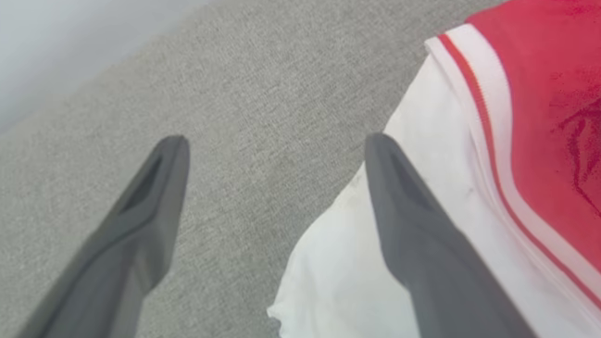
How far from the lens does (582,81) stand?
181 millimetres

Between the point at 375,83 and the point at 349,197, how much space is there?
5.5 centimetres

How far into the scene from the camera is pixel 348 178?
0.20m

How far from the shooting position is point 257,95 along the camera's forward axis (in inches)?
8.76

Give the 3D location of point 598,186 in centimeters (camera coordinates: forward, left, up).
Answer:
(16.8, -11.0, -0.6)

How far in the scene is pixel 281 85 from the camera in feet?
0.72

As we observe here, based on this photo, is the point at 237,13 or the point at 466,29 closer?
the point at 466,29

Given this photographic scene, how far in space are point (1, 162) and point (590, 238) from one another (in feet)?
0.96

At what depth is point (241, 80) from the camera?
0.751 ft

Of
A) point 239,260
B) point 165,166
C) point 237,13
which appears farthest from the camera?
point 237,13

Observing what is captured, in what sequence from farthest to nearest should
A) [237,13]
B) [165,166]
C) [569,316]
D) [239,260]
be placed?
1. [237,13]
2. [239,260]
3. [569,316]
4. [165,166]

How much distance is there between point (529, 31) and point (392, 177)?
0.14m

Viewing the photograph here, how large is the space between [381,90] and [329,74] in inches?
1.06

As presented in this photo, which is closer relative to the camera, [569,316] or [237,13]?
[569,316]

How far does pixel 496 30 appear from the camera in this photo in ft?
0.64

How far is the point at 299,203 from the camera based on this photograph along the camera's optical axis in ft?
0.65

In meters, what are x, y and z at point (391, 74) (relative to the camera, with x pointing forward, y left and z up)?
(0.206, -0.042, 0.044)

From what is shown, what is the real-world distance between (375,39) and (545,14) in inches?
2.99

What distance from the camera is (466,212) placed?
0.592ft

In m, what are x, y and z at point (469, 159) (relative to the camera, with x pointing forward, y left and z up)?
(0.185, -0.069, 0.004)

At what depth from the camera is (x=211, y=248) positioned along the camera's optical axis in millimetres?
203

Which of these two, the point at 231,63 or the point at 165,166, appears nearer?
the point at 165,166

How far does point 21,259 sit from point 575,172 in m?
0.26
